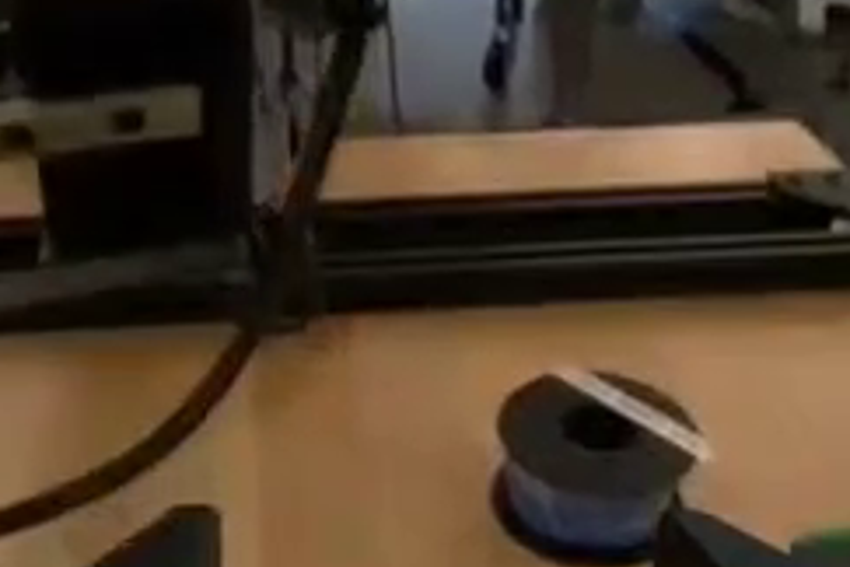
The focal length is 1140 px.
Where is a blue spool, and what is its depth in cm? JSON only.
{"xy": [585, 477], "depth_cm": 36.8}
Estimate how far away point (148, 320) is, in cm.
50.7
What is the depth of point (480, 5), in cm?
330.7
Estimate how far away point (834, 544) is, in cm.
35.2
